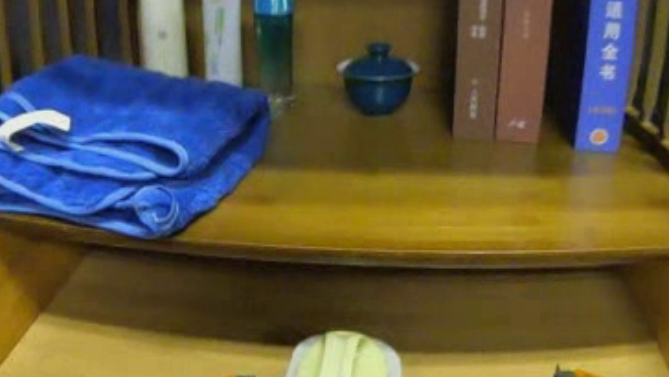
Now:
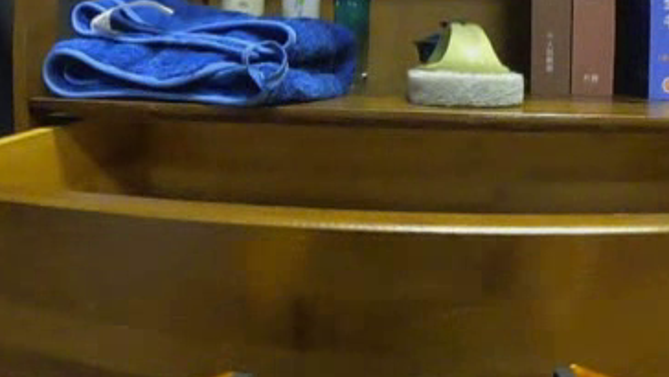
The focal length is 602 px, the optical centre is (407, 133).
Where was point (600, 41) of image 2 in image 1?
[529, 85]
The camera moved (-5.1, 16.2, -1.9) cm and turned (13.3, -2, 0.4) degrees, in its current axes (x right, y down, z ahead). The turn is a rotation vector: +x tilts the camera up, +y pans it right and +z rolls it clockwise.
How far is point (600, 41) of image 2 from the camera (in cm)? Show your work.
Match in image 1: (529, 85)
Lens distortion: too large to triangulate
Depth ≈ 50.1 cm
